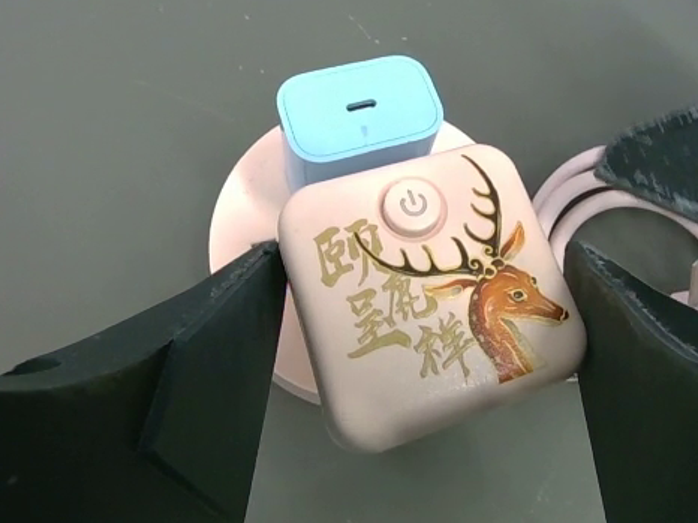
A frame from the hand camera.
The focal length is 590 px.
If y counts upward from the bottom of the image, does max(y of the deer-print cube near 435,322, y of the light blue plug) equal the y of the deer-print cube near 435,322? No
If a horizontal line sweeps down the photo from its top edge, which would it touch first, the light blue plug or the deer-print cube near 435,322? The light blue plug
